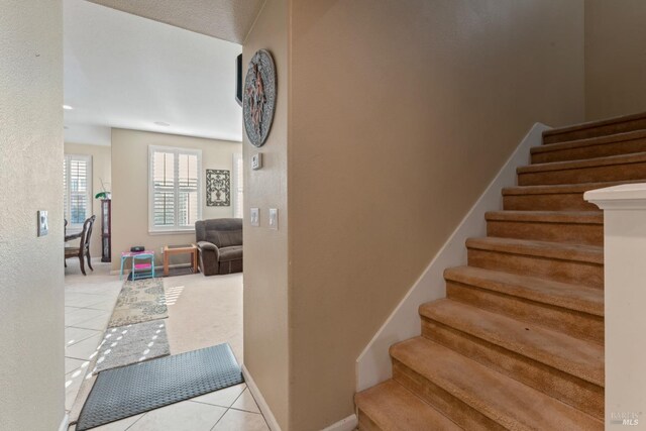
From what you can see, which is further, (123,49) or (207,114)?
(207,114)

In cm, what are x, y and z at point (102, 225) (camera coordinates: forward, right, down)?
(632, -500, 23)

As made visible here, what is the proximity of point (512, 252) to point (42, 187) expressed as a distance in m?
2.53

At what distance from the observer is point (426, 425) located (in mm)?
1262

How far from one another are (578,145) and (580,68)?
5.12 feet

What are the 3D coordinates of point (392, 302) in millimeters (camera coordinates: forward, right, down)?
(1641, 406, 510)

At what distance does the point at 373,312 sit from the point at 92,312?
3.56 metres

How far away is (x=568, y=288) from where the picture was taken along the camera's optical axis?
1429 millimetres

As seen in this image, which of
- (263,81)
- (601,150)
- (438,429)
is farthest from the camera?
(601,150)

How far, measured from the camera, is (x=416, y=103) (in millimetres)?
1746

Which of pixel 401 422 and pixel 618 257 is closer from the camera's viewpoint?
pixel 618 257

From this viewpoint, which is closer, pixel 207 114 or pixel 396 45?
pixel 396 45

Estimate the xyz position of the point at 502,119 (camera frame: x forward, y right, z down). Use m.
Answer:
(2.28, 1.46, -0.78)

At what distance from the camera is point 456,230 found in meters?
1.96

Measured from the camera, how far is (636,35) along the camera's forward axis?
298cm

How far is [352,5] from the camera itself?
1.49m

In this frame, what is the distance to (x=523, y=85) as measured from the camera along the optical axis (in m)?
2.46

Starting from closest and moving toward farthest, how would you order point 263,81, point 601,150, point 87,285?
point 263,81 → point 601,150 → point 87,285

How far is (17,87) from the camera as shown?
102cm

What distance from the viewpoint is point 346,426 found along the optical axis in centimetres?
146

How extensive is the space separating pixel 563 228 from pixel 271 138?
186cm

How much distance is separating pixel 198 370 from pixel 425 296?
1.75 meters

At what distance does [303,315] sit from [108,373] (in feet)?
5.89
